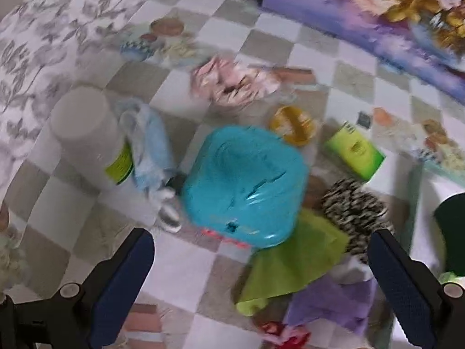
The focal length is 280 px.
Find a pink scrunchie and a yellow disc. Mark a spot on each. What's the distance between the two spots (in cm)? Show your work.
Pink scrunchie: at (233, 82), depth ~ 30.9 cm
Yellow disc: at (293, 123), depth ~ 31.3 cm
Offset across the image ~ 8.1 cm
Depth offset = 31.3 - 30.9 = 0.4 cm
Distance = sqrt(offset across the image**2 + depth offset**2) = sqrt(8.1**2 + 0.4**2) = 8.1 cm
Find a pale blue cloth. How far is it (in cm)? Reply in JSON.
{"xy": [150, 142], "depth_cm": 23.8}
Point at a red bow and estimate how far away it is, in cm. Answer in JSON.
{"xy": [288, 345], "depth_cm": 20.9}
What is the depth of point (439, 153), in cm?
35.9
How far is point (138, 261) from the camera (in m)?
0.09
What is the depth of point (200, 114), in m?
0.32
